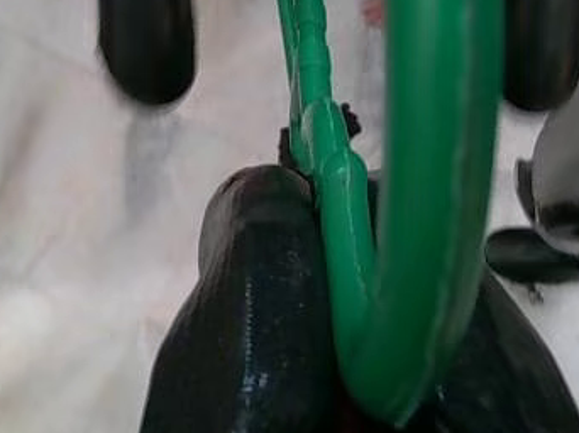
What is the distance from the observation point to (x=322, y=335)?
0.199ft

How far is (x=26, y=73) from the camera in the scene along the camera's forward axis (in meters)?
1.04

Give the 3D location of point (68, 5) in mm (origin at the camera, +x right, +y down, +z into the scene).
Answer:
(-360, -343, 1075)

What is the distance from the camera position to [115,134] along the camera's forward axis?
996mm

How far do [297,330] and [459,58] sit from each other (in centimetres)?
2.6

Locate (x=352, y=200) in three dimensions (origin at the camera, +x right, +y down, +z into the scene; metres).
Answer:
(0.006, -0.002, 0.069)

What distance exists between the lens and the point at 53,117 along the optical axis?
3.332 ft

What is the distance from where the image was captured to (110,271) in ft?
3.07

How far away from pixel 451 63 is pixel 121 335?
0.90 metres

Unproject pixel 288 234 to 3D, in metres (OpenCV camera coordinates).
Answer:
(0.000, 0.002, 0.067)

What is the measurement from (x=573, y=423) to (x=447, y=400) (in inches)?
0.48

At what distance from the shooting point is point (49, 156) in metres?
1.00

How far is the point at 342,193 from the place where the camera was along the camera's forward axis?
70 mm

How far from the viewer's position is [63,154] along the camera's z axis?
3.262ft

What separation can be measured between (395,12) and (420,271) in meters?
0.02

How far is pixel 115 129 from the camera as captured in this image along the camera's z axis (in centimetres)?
99.8

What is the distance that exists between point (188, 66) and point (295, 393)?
0.183 feet

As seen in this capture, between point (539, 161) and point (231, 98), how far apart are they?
0.56m
